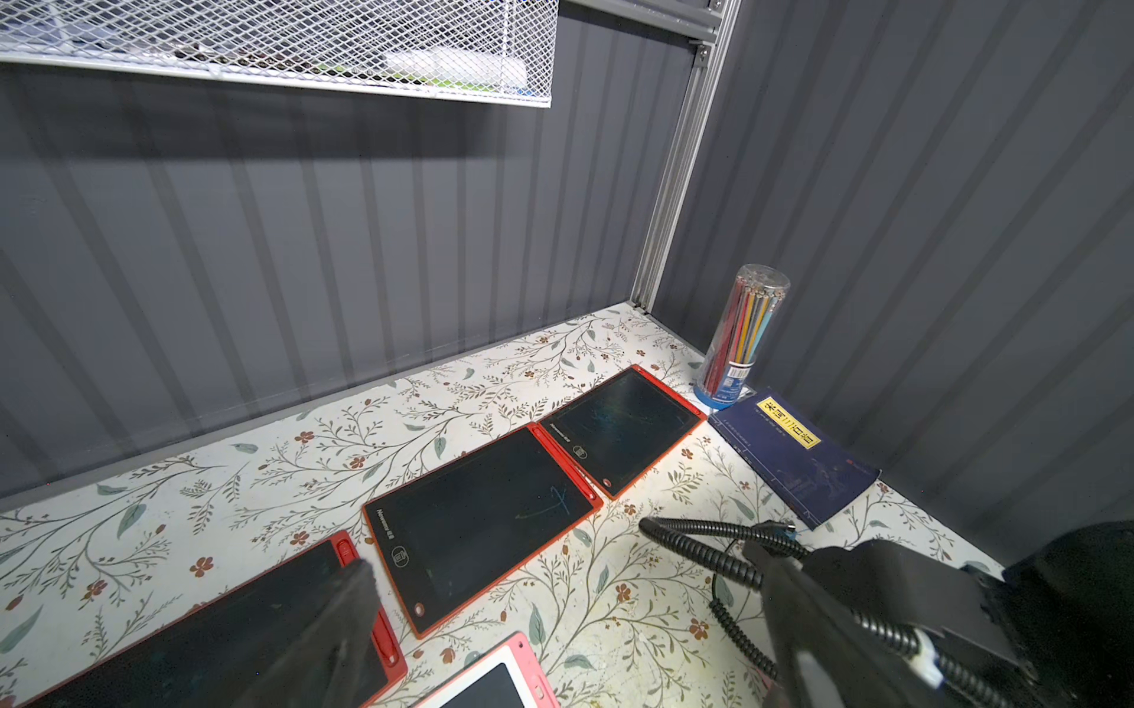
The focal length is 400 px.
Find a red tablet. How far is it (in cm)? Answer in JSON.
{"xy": [462, 524], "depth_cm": 41.0}
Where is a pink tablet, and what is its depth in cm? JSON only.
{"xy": [502, 679], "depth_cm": 32.0}
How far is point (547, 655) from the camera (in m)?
0.341
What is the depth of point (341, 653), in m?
0.082
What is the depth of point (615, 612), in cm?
37.5
